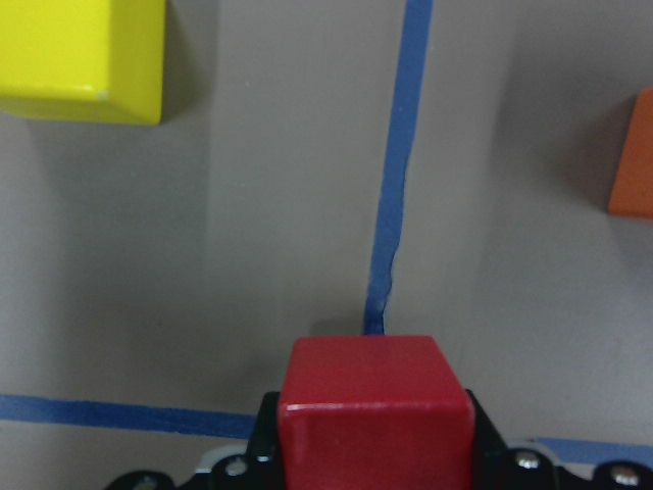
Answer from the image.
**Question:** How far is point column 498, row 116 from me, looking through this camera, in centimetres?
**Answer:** About 17.6 centimetres.

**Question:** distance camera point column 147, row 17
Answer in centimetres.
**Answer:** About 14.4 centimetres.

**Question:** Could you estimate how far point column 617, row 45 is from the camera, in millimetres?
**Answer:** About 176 millimetres.

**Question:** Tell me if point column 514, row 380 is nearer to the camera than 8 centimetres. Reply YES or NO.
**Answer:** NO.

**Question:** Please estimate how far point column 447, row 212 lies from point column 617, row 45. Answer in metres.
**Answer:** About 0.089 metres.

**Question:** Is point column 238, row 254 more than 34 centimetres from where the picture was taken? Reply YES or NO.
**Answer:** NO.

